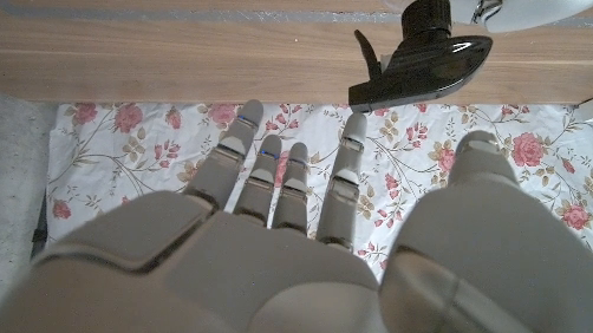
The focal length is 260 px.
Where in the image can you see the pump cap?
[421,52]

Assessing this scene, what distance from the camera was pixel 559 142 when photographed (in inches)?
23.98

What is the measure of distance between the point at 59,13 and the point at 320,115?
449mm

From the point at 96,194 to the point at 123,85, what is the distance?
8.70 inches

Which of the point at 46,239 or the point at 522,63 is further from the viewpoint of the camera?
the point at 46,239

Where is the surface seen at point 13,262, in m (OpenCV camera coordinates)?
(-0.576, 0.183, 0.585)

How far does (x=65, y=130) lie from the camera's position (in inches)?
23.93

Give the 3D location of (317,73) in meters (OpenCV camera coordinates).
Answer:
(0.041, -0.161, 0.492)

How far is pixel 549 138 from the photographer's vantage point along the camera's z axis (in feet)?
2.002

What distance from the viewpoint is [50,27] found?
15.32 inches

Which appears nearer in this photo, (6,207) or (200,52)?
(200,52)

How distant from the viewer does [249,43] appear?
41.4cm

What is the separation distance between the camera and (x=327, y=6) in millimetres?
343

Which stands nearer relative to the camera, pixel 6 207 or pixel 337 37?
pixel 337 37

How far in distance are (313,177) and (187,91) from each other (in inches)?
12.29

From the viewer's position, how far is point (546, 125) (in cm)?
61.5

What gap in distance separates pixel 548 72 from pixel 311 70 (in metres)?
0.476

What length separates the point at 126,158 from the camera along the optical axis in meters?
0.600
